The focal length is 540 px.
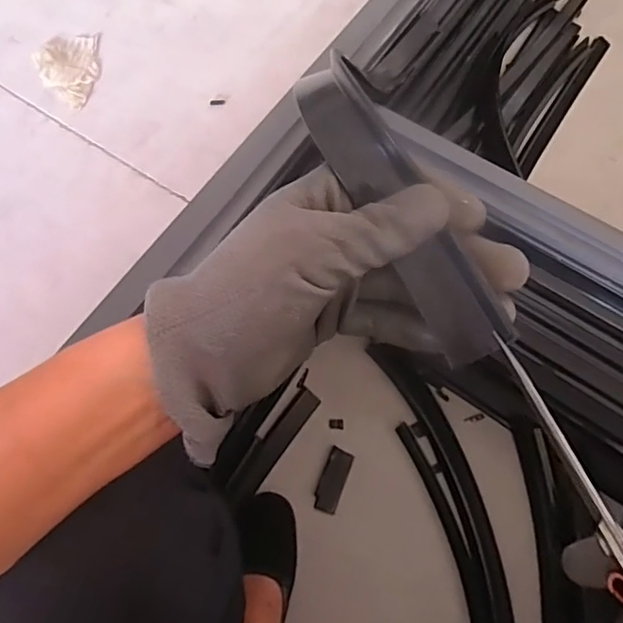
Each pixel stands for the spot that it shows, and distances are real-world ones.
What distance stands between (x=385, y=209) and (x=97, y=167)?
0.769m

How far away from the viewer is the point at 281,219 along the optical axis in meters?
0.205

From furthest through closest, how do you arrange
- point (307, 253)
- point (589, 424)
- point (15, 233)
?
point (15, 233) > point (589, 424) > point (307, 253)

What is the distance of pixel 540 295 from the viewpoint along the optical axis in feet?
1.558

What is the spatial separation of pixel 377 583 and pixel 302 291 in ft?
1.952

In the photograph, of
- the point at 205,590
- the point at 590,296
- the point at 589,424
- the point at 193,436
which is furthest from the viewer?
the point at 589,424

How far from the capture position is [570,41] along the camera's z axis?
0.948 m

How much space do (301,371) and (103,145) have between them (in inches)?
19.73

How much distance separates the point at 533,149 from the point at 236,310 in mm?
836

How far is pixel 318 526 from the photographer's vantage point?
0.714 meters

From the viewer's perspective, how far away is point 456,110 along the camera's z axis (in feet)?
2.888

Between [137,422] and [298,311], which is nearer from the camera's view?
[298,311]

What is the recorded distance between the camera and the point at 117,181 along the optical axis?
843 millimetres

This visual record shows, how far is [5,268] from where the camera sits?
0.824 metres

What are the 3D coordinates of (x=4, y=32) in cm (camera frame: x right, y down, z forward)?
(-58.5, -52.7, 91.2)

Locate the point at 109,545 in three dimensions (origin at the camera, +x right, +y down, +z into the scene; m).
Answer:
(-0.102, 0.112, 0.295)

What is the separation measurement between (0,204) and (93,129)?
192 millimetres

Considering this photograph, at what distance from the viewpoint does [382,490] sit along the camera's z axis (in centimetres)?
73.1

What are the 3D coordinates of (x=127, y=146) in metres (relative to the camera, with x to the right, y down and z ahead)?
(-0.317, -0.284, 0.869)

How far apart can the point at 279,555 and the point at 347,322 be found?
1.712 feet

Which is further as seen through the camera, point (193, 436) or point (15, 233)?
point (15, 233)

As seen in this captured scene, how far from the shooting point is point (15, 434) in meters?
0.222

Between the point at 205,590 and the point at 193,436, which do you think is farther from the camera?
the point at 205,590
